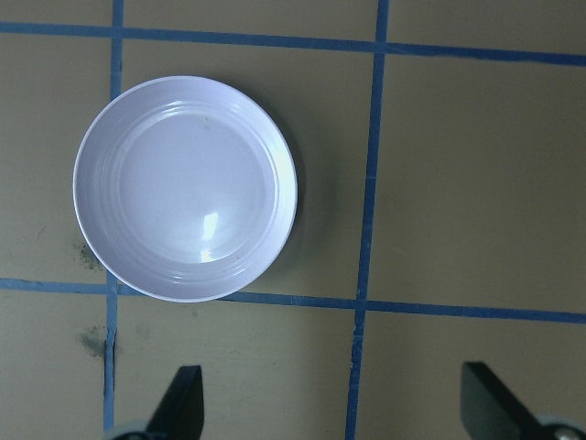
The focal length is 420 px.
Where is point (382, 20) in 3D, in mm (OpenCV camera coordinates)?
(77, -180, 387)

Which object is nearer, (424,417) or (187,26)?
(187,26)

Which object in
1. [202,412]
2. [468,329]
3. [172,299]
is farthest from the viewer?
[468,329]

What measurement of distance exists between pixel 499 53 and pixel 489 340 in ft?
0.890

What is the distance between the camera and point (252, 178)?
0.399 metres

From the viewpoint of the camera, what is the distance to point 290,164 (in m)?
0.378

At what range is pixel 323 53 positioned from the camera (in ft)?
1.281

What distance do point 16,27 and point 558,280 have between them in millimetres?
566

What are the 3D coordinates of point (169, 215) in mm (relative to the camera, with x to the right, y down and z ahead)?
(-122, -1, 403)

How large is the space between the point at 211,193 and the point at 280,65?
5.33 inches

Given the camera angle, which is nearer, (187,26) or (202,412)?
(202,412)

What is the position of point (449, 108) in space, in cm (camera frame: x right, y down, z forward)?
(14.0, -10.1, 39.3)

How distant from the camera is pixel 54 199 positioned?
40.7 cm

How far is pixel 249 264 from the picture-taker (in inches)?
15.54

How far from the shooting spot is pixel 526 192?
39.8cm

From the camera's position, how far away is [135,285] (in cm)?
38.6

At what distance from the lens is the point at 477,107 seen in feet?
1.287

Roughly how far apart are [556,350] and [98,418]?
46.0 cm

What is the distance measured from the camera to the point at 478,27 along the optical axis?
15.20 inches

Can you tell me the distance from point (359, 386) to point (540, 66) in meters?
0.348

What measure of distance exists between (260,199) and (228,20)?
16.7 centimetres

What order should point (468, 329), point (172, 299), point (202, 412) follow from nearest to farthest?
point (202, 412)
point (172, 299)
point (468, 329)
